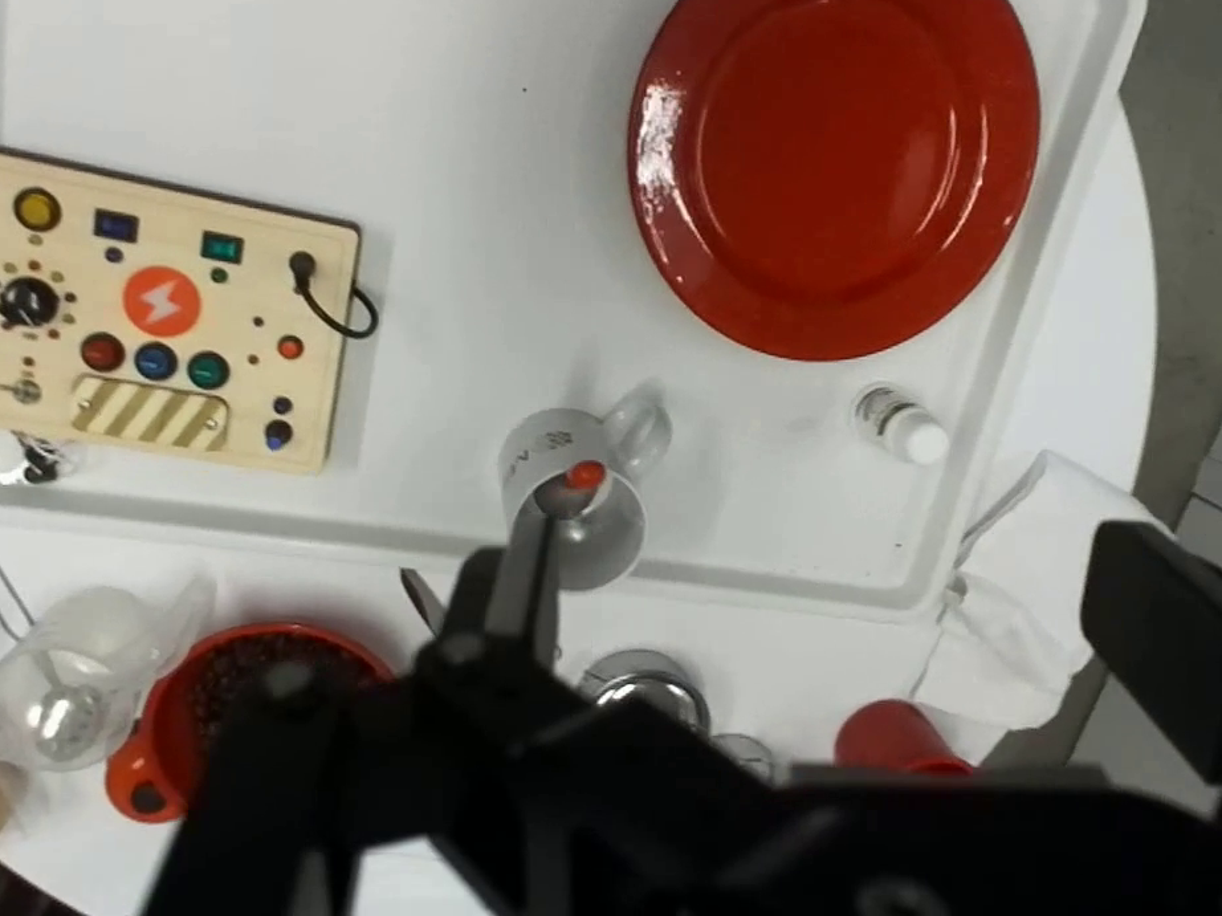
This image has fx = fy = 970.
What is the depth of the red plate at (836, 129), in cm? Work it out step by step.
Actual size ~ 25.5 cm
Edges: (630, 161), (1034, 161)
Size in the image = 1034 - 630 = 404 px
Depth = focal length * actual size / size in the image = 970 * 25.5 / 404 = 61.2 cm
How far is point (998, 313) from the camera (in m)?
0.65
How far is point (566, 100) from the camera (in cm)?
56.0
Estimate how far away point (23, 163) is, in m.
0.50
